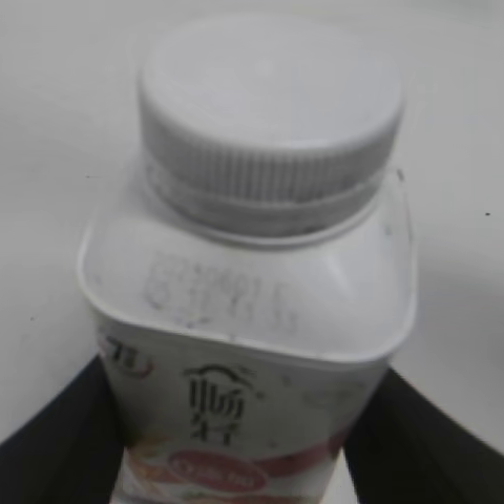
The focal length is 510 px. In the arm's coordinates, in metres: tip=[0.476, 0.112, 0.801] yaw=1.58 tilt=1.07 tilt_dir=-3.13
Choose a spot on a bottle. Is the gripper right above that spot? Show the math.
Bottle: at (227, 398)
Spot straight below the gripper: (233, 436)
Error right in the image ≈ 0.000 m
Error up in the image ≈ -0.022 m, ignoring height (the point only appears above the landing spot because of the viewpoint)
Image right, in the arm's axes = (cos(yaw), sin(yaw)) = (cos(1.58), sin(1.58)) = (-0.009, 1.000)
Image up, in the arm's axes = (-sin(yaw), cos(yaw)) = (-1.000, -0.009)
Move = error right × image right + error up × image up = 0.000 × (-0.009, 1.000) + (-0.022) × (-1.000, -0.009) = (0.022, 0.000) m
New position = tip + move = (0.476, 0.112) + (0.022, 0.000) = (0.498, 0.112) m
Length of the move = √(0.022² + 0.000²) = 0.022 m
Lined up (within 0.02 m)? 0.022 ≥ 0.02, so no
